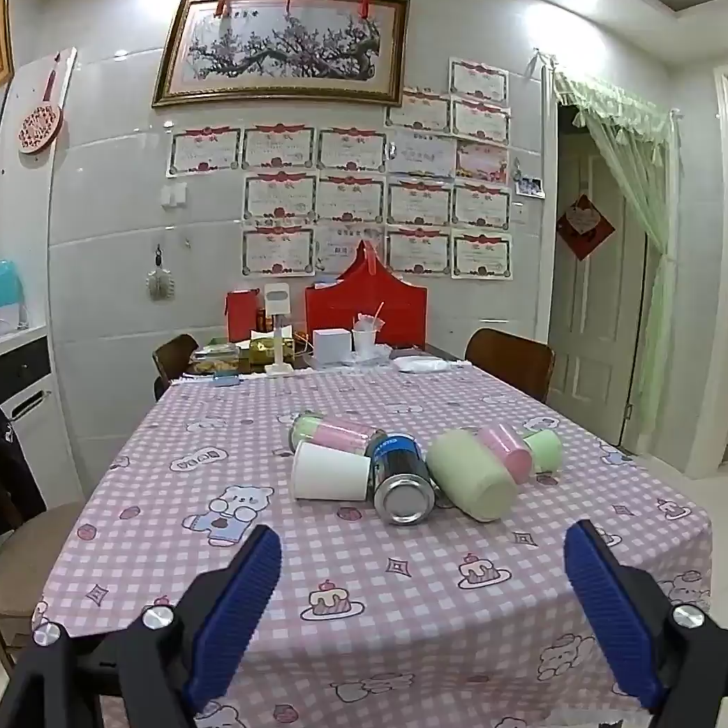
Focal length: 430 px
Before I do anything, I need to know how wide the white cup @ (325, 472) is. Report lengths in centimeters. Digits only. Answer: 5.9
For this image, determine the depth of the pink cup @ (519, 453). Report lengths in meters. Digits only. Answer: 0.557
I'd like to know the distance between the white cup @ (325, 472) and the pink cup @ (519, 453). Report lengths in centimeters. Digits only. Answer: 25.1
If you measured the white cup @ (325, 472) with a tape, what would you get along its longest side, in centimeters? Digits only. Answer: 8.7
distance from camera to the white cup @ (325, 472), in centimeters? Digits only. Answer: 48.0
